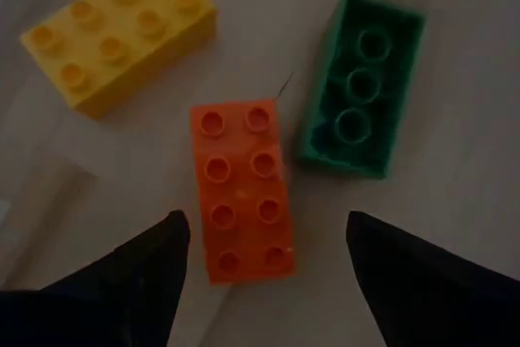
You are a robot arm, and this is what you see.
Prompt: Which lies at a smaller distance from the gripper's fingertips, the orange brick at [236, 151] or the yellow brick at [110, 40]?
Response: orange brick

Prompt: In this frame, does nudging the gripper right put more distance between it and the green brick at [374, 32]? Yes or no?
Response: no

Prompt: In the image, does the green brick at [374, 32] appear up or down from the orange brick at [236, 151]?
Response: up

